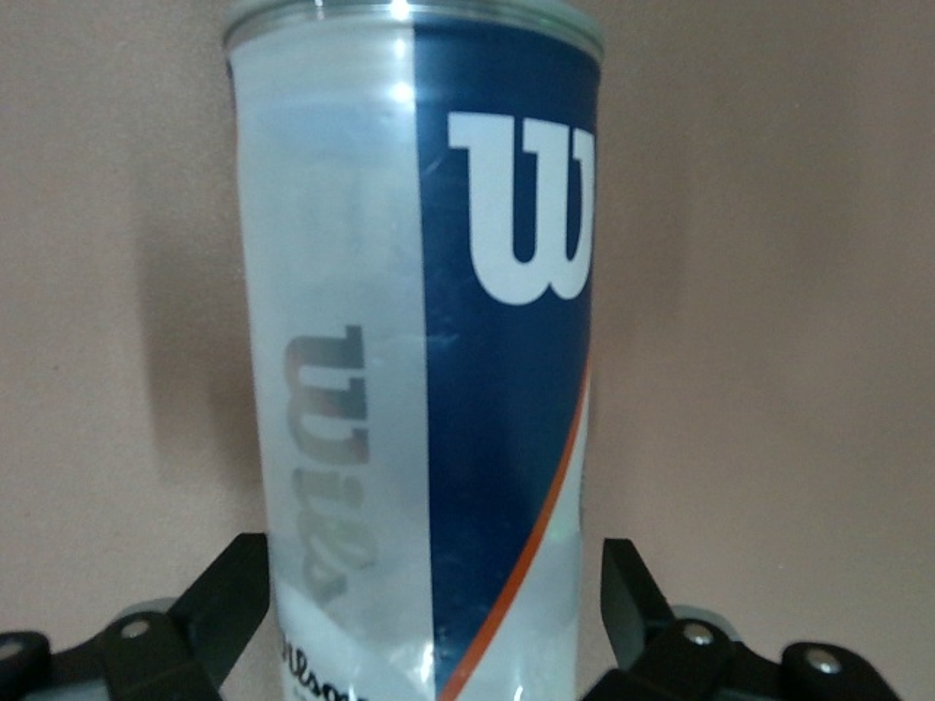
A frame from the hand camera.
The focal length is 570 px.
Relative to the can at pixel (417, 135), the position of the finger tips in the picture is lower.
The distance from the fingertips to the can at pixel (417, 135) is 4.9 inches.
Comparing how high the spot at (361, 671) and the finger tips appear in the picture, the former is lower.
